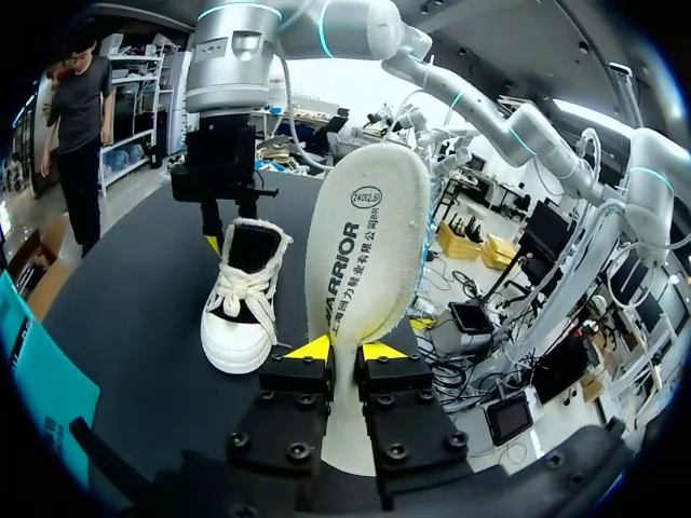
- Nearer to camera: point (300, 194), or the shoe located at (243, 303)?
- the shoe located at (243, 303)
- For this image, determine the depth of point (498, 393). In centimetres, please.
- roughly 72.7 cm
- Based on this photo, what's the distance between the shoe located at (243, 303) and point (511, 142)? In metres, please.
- roughly 0.668 m
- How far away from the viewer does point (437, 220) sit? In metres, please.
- roughly 2.508 m
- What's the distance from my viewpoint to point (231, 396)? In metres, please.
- roughly 0.197 m
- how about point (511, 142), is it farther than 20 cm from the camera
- yes
